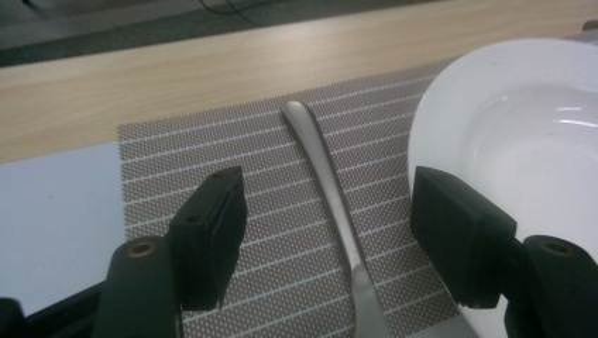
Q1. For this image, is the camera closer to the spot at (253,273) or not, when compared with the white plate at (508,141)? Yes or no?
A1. yes

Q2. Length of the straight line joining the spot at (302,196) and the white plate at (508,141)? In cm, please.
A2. about 12.5 cm

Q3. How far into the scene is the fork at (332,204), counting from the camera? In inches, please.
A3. about 6.5 in

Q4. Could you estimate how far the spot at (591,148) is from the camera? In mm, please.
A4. about 183 mm

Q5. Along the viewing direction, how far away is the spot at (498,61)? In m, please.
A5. about 0.176 m

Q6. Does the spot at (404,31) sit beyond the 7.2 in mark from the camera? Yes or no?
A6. yes

